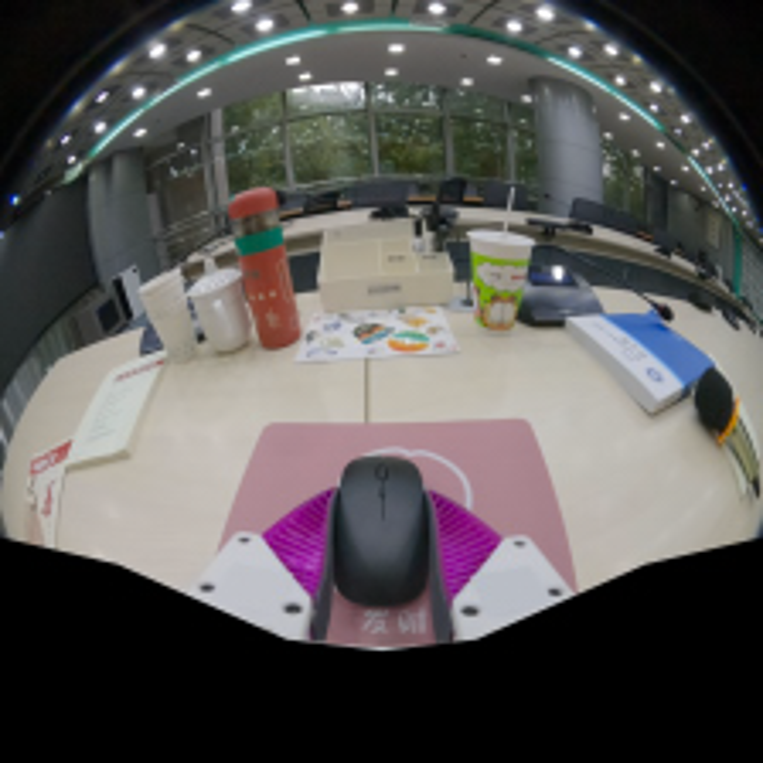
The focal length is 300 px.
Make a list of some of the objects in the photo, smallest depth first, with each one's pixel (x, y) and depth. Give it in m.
pink mouse pad: [499, 471], 0.221 m
red thermos bottle: [257, 219], 0.300 m
green paper cup: [499, 260], 0.322 m
white cup: [165, 301], 0.339 m
white cup: [219, 301], 0.343 m
sticker sheet: [403, 332], 0.412 m
black electronic device: [553, 294], 0.416 m
beige storage box: [366, 267], 0.485 m
black electronic device: [546, 226], 1.307 m
black electronic device: [390, 212], 1.382 m

